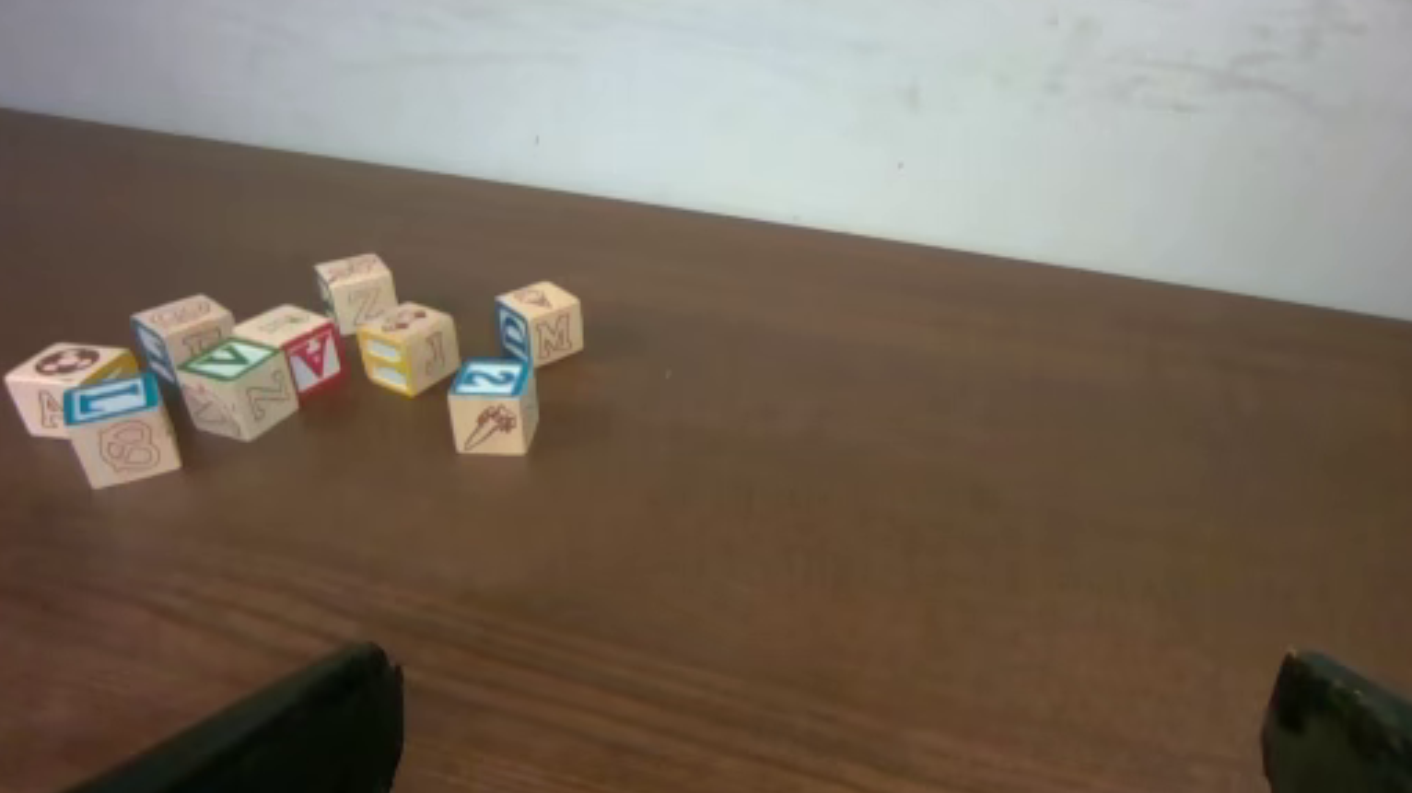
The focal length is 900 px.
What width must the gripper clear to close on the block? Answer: approx. 1.8 in
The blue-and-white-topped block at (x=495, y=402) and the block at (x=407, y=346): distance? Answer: approx. 2.7 in
